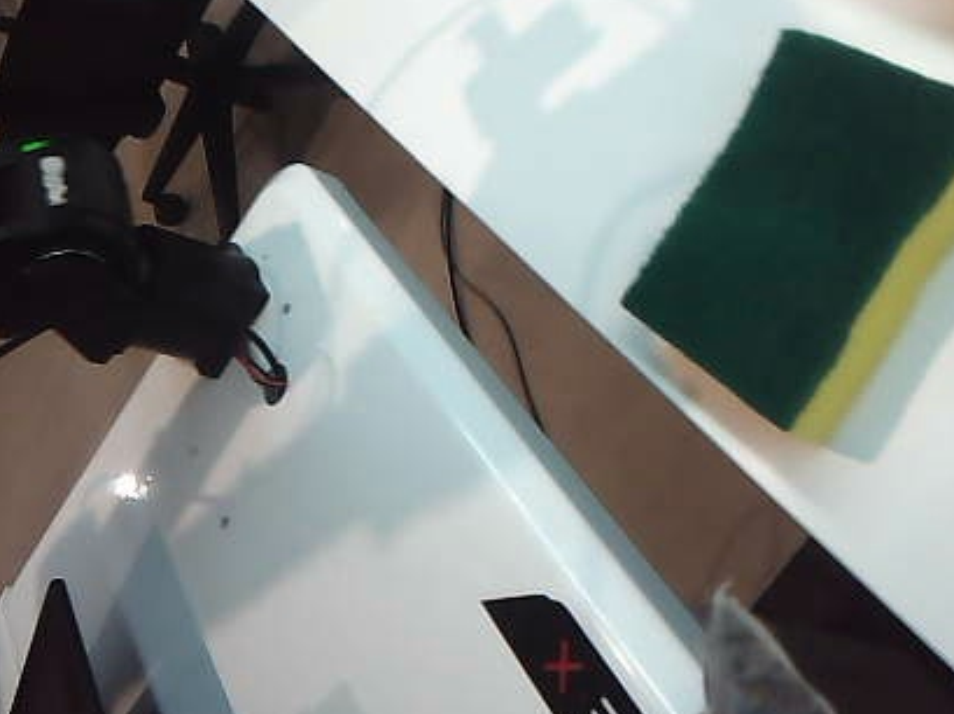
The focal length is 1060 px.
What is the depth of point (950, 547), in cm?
27.7
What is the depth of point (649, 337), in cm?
36.3
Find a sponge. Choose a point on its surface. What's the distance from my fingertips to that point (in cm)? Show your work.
Where the fingertips would meet: pixel (355, 617), depth ≈ 9.6 cm
Sponge: pixel (857, 166), depth ≈ 29.5 cm
Forward = object depth - fingertip depth = 29.5 - 9.6 = 19.9 cm
Right of the fingertips ≈ 12.1 cm
Down from the fingertips ≈ -4.8 cm
Total distance = sqrt(forward^2 + right^2 + down^2) = sqrt(19.9^2 + 12.1^2 + (-4.8)^2) = 23.8 cm
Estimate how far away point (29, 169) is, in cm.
46.1
